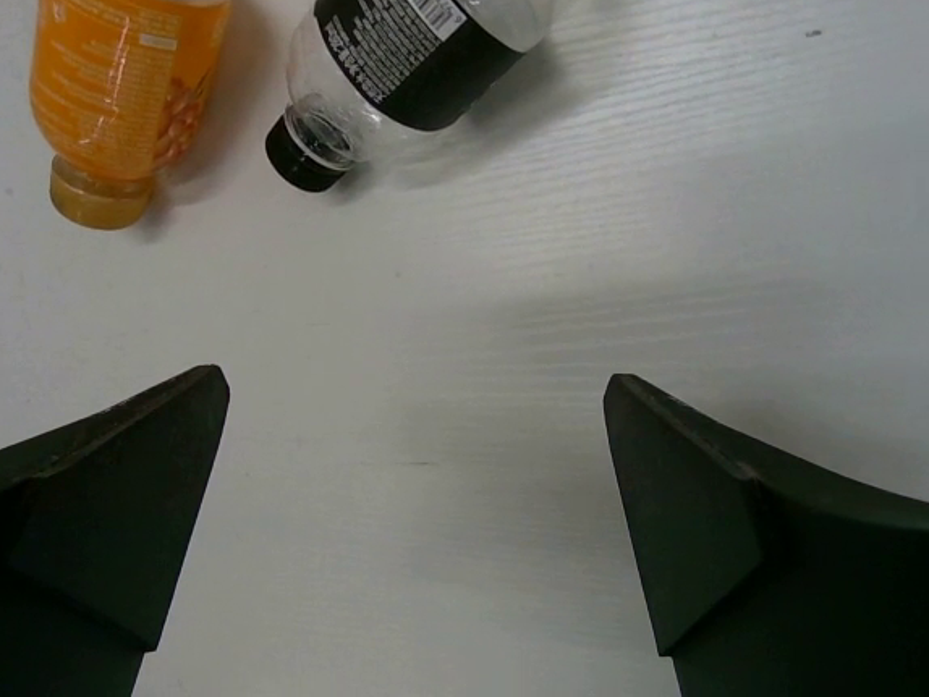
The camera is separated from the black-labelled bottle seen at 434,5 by 17.7 centimetres.
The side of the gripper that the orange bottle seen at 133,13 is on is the left.
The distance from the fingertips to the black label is 10.5 centimetres.
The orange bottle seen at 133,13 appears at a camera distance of 21.7 centimetres.
